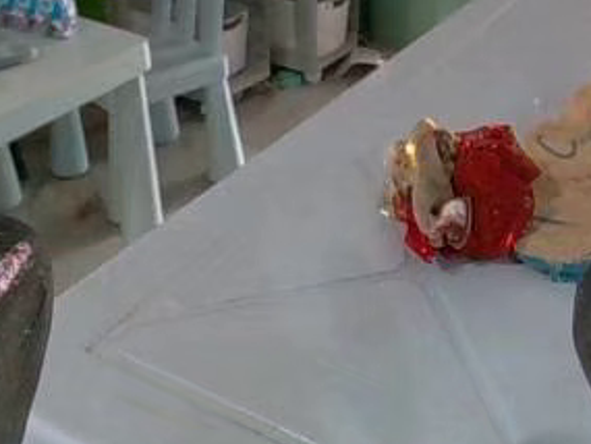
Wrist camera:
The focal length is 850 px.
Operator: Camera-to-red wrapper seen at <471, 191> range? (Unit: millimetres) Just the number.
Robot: 291
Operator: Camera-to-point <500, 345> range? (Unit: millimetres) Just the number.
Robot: 273
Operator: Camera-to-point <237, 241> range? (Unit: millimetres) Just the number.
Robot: 323
